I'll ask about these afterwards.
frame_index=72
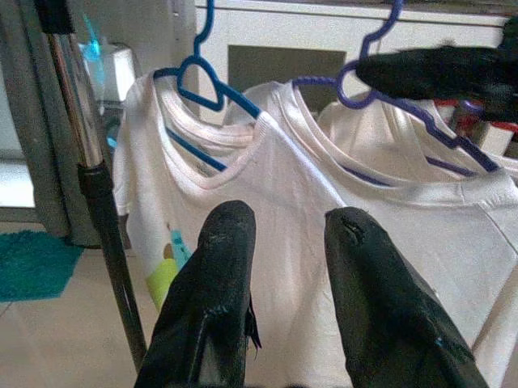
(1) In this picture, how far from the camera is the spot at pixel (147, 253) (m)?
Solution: 0.439 meters.
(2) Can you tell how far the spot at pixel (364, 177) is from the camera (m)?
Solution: 0.295 meters.
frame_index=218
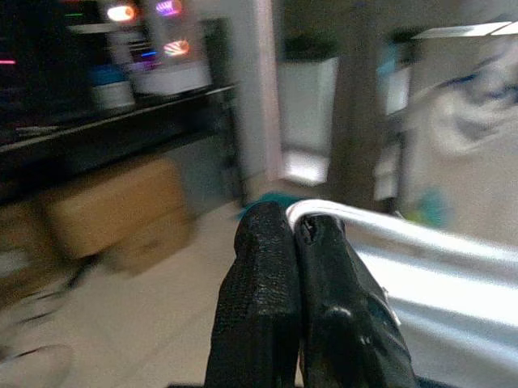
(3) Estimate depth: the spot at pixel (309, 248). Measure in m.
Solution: 0.072 meters.
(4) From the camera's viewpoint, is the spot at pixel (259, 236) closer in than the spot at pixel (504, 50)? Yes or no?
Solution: Yes.
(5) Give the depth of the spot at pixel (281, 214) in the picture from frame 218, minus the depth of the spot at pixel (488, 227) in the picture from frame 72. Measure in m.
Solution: -0.174 meters.
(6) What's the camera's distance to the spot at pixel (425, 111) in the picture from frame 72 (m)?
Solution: 0.309 meters.
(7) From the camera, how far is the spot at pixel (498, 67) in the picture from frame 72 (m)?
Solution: 0.177 meters.
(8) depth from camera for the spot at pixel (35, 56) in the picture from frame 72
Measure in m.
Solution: 0.897 meters.
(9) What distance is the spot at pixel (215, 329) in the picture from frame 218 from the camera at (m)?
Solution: 0.063 meters.
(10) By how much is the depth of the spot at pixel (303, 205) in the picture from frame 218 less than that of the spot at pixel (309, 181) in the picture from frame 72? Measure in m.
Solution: 0.154 meters.
